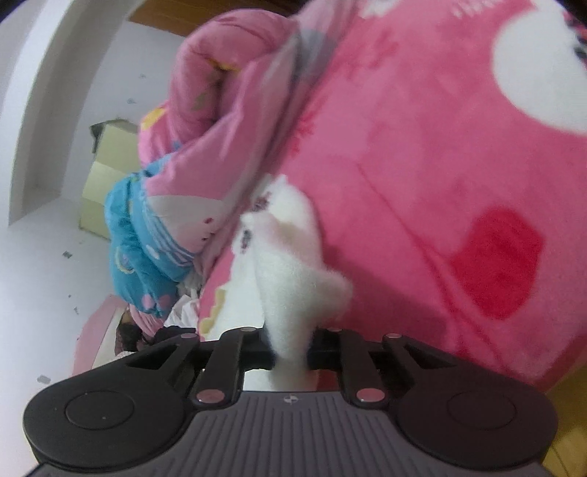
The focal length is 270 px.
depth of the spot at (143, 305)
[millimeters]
902 millimeters

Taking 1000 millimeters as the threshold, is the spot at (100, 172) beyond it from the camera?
yes

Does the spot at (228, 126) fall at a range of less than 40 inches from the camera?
yes

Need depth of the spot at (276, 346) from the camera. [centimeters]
10.1 centimeters

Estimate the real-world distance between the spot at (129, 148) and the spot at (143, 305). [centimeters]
168.4 centimeters

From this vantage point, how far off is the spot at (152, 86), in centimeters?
200.2 centimeters

